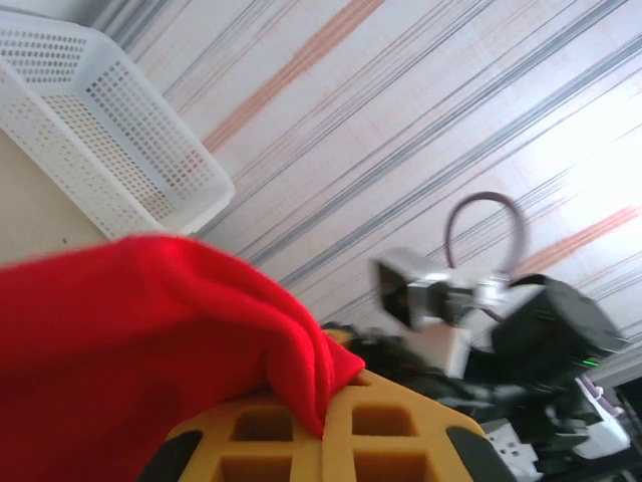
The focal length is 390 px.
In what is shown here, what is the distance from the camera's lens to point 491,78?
24.03 inches

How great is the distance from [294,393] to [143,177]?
0.707 m

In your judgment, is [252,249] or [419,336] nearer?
[419,336]

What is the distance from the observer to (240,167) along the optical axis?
2.386 ft

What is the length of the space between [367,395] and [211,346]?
31 mm

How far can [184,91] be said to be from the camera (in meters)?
0.698

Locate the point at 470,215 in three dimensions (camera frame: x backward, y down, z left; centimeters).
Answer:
(-68.6, -4.0, -27.1)

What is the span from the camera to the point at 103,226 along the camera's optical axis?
0.538 meters

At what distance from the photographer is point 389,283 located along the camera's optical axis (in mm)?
249

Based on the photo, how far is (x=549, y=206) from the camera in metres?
0.658

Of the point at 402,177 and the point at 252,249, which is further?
the point at 252,249

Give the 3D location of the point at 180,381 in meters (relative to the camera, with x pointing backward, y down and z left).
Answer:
(-0.072, 0.026, 0.025)

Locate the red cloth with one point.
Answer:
(121, 341)

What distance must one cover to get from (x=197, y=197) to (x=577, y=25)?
66.2 centimetres

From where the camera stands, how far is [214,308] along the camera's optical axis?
65mm

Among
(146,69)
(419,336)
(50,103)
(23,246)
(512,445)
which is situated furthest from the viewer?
(146,69)

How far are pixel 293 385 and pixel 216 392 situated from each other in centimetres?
1.7

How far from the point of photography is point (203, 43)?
0.665 m
